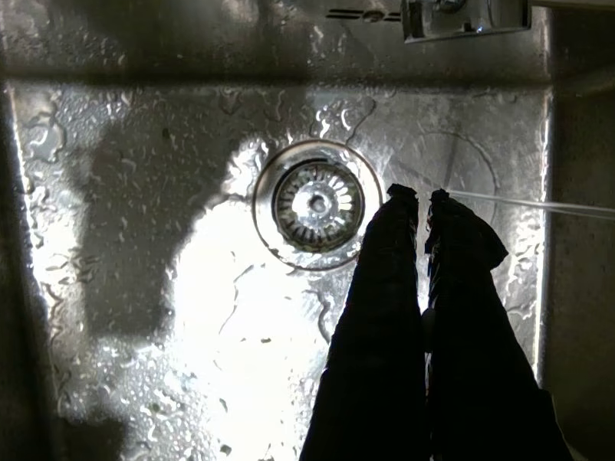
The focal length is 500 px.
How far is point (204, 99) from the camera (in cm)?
40.4
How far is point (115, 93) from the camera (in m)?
0.382
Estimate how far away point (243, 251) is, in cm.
43.9
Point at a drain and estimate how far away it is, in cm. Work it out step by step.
Location: (317, 191)
Endpoints: (287, 263), (339, 145)
Apparent span = √((339 - 287)² + (263 - 145)²) = 129 px
Physical span ≈ 11.5 cm
Depth = focal length · physical span / apparent span = 500 · 11.5 / 129 = 44.6 cm
